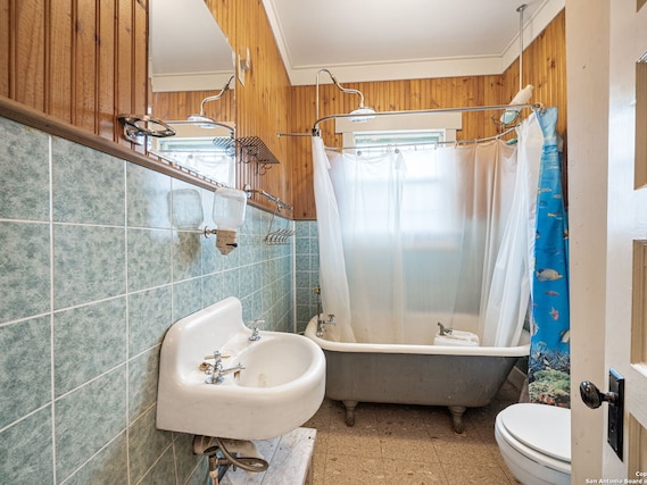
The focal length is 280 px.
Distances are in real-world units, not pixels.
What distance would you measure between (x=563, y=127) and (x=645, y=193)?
179 cm

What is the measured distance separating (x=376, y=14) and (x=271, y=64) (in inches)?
33.3

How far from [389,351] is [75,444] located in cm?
149

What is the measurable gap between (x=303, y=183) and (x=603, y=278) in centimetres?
223

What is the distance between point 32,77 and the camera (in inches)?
18.8

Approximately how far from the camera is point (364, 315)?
2.20m

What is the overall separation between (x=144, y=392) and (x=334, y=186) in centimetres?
180

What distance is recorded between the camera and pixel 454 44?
7.89 feet

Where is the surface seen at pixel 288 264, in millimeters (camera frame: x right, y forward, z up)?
(-312, 2452, -190)

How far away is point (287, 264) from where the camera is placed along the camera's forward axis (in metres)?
2.41

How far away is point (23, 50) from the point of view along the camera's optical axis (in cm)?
46

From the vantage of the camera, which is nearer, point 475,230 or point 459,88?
point 475,230

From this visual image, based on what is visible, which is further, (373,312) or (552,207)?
(373,312)

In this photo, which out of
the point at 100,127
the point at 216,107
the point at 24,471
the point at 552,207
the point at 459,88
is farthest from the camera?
the point at 459,88

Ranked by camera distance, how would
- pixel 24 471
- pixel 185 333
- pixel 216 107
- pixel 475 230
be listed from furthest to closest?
pixel 475 230, pixel 216 107, pixel 185 333, pixel 24 471

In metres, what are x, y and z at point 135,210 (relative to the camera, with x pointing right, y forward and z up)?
(-0.49, 0.72, 0.08)

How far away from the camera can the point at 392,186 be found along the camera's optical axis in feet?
7.12

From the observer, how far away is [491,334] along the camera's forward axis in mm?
2035

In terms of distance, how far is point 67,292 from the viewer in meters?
0.54

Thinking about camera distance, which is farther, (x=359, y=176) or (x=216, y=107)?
(x=359, y=176)

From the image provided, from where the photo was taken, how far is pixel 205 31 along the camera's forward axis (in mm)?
1073

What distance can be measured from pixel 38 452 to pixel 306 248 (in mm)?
2209

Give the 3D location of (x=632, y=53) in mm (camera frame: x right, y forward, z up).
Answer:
(606, 560, 370)
